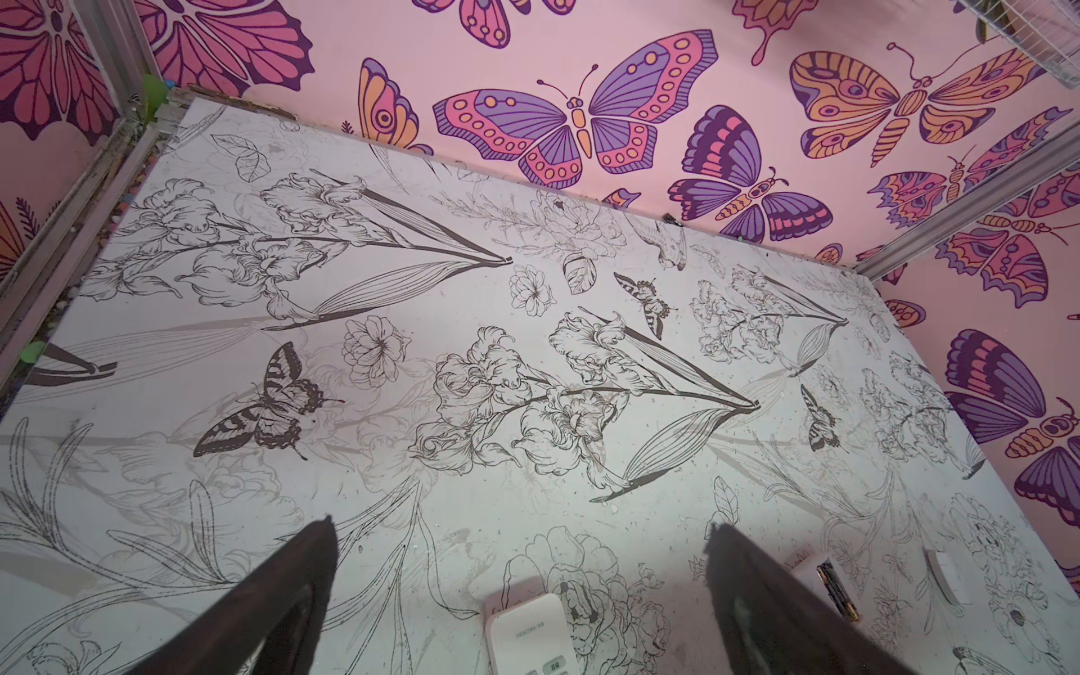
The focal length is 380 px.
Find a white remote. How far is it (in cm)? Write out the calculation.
Position in the image: (530, 648)
Edge pixels: (489, 654), (569, 632)
Apparent size = √((569 - 489)² + (654 - 632)²) = 83 px
Actual size ≈ 5.6 cm
Distance from the camera = focal length × actual size / apparent size = 380 × 5.6 / 83 = 25.6 cm
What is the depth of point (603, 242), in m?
0.511
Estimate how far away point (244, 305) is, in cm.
30.5
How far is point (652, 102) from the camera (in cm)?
47.8
